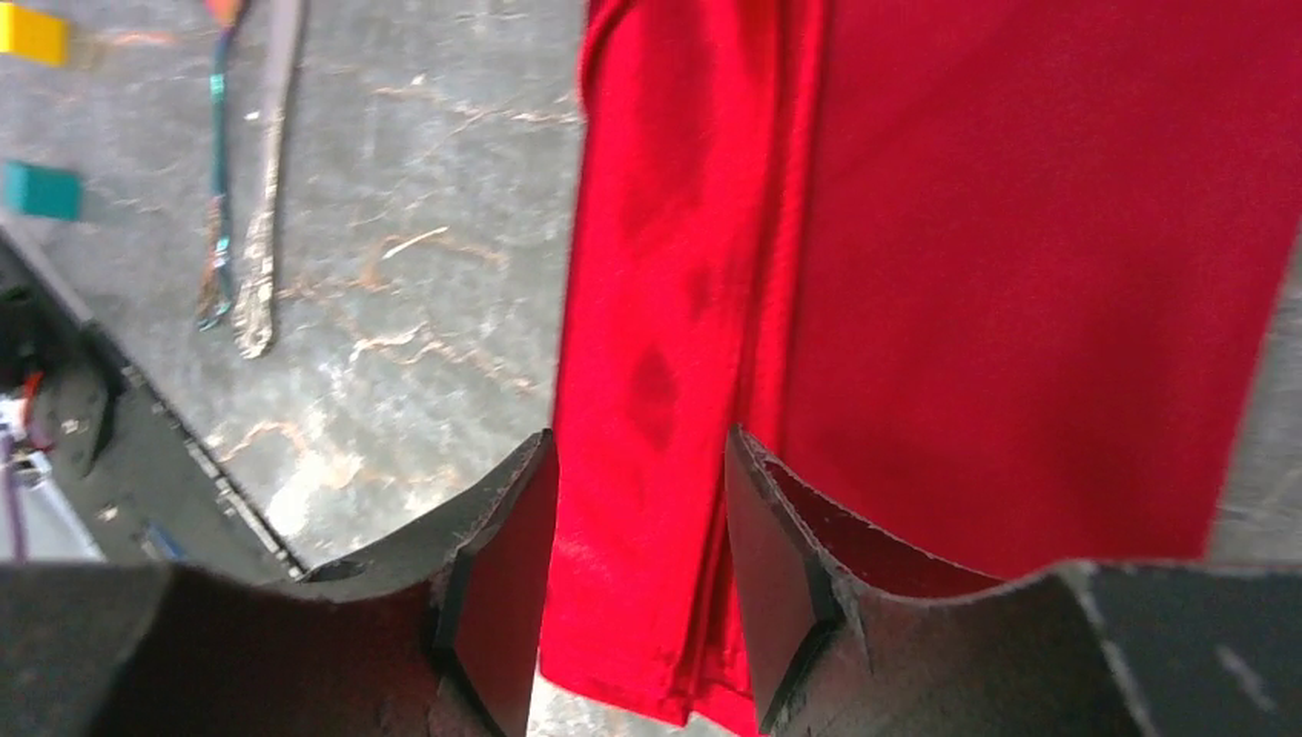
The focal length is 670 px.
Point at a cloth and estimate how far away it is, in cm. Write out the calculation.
Position in the image: (941, 203)
Edges: (561, 366), (1253, 366)
Span in pixels = 1253 - 561 = 692 px
Actual span ≈ 16.6 cm
Depth = focal length · actual span / span in pixels = 670 · 16.6 / 692 = 16.1 cm
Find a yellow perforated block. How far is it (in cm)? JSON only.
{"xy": [34, 31], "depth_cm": 36.7}
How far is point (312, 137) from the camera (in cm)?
27.6
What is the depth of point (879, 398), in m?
0.17
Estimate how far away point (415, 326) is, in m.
0.25
